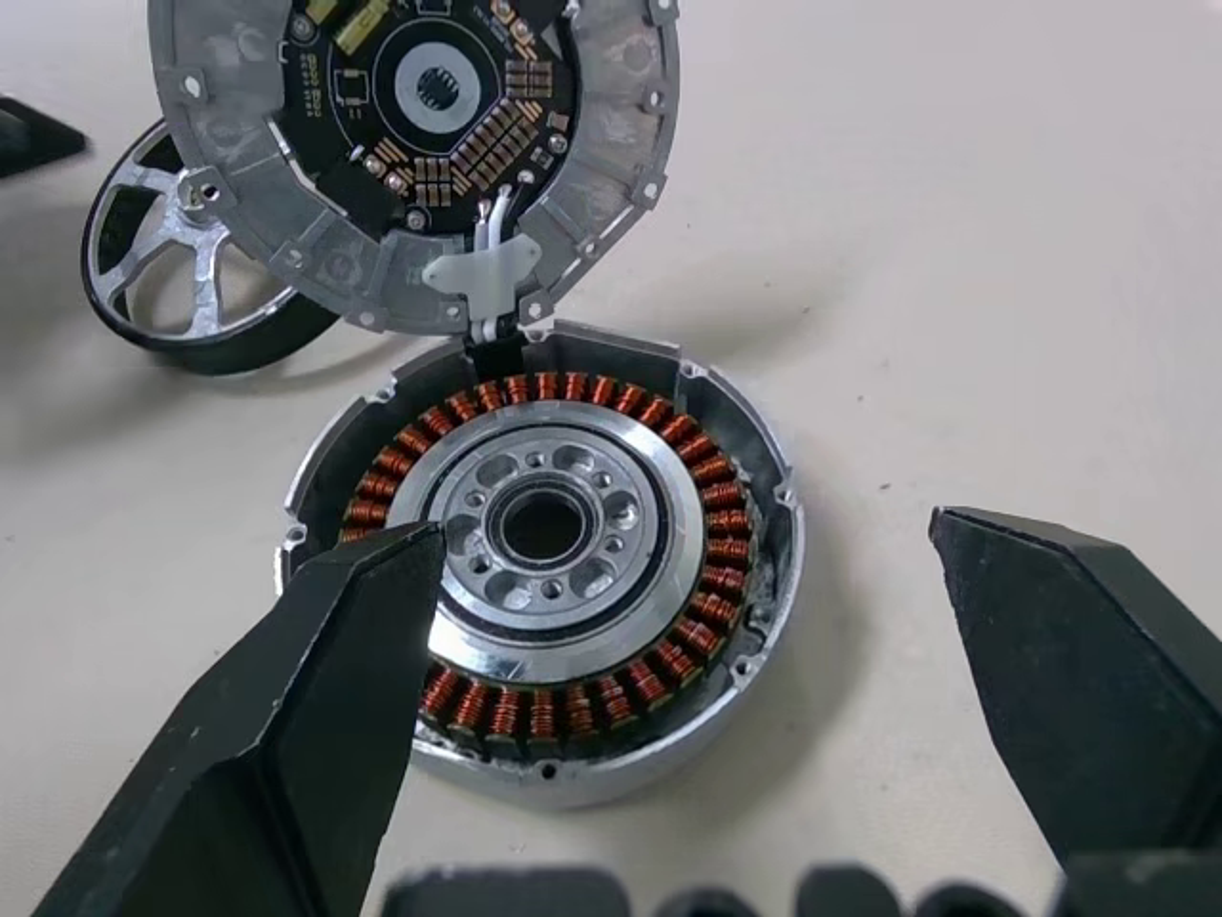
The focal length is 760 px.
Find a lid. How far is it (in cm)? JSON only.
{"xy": [430, 163], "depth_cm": 14.4}
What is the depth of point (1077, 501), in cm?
17.0
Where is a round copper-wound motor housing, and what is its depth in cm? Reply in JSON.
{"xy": [608, 491], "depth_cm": 14.5}
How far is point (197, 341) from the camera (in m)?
0.189
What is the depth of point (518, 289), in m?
0.160
